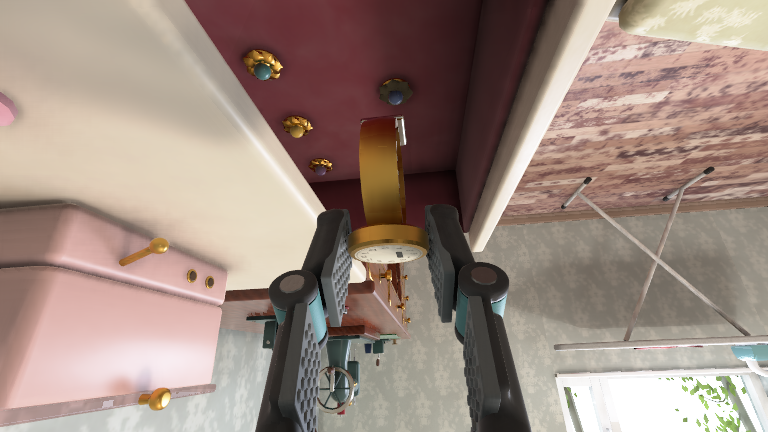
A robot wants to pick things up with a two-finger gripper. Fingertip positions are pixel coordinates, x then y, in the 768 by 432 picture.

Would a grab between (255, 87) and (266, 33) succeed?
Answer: Yes

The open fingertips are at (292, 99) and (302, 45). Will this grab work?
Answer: No

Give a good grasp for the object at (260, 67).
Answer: [[228, 52], [295, 73]]

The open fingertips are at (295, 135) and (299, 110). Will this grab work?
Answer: Yes

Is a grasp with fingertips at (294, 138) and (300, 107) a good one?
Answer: Yes

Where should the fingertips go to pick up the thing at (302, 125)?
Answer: [[294, 140], [299, 105]]

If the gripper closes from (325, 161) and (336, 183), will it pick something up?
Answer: No

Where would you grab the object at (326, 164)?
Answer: [[315, 151], [328, 175]]

